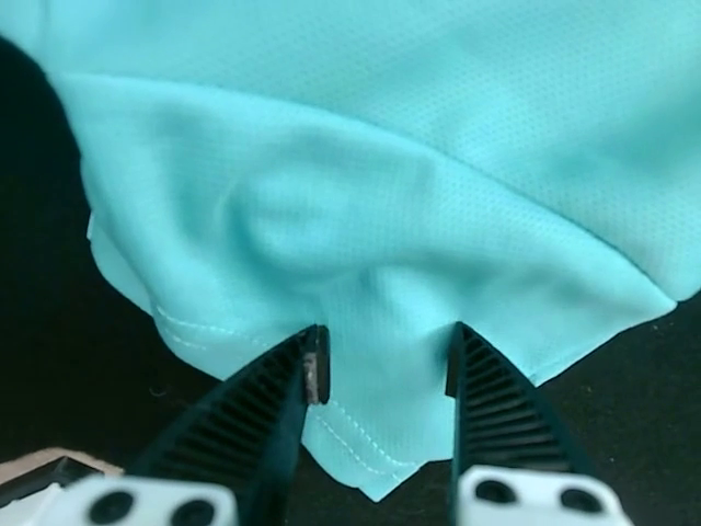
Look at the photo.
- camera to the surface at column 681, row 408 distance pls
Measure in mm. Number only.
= 155
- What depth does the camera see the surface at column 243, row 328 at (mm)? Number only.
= 131
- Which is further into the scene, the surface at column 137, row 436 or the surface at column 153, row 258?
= surface at column 137, row 436
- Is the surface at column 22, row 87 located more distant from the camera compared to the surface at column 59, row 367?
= no
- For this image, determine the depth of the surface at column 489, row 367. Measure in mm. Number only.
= 107
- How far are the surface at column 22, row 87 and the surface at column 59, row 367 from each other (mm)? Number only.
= 78
